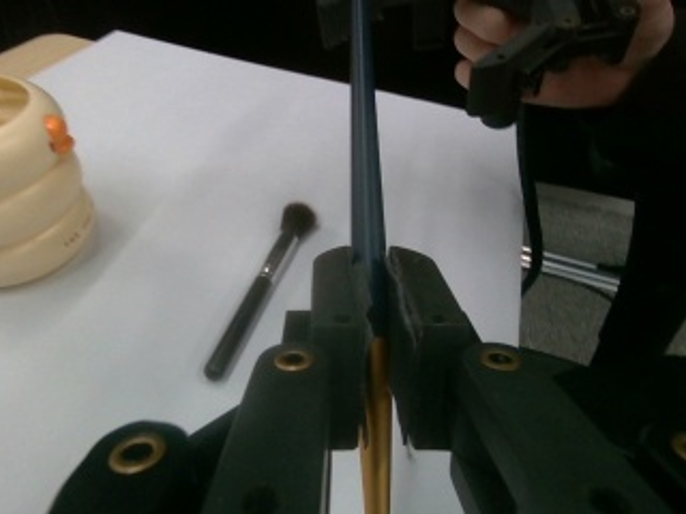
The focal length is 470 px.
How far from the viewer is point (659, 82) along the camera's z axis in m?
0.273

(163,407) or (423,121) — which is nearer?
(163,407)

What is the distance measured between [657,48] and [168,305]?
0.315 metres

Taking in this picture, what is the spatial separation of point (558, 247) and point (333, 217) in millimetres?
1230

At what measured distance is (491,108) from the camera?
18.9cm

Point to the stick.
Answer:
(365, 140)

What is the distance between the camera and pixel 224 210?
13.91 inches

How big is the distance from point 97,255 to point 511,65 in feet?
0.896

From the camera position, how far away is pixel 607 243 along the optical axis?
145.4 centimetres

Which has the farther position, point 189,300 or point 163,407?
point 189,300

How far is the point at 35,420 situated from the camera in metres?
0.227

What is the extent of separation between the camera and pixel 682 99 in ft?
0.929

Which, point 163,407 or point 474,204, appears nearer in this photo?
point 163,407

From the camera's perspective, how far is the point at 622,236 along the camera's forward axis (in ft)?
4.878

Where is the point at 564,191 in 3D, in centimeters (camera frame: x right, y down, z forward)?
(76.1, -22.5, 162.4)

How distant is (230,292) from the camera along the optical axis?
300 mm

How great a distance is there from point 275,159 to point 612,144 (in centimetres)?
26.7

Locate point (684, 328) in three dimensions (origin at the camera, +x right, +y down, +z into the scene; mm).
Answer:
(913, 192, 1269)
